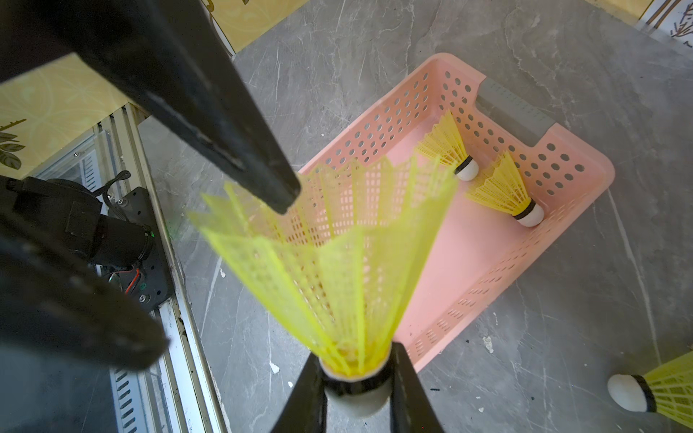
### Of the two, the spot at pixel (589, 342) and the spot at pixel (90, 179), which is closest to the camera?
spot at pixel (589, 342)

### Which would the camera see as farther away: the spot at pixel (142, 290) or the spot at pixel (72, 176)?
spot at pixel (72, 176)

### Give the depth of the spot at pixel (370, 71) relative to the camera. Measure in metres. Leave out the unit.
0.407

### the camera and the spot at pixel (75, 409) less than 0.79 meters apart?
Yep.

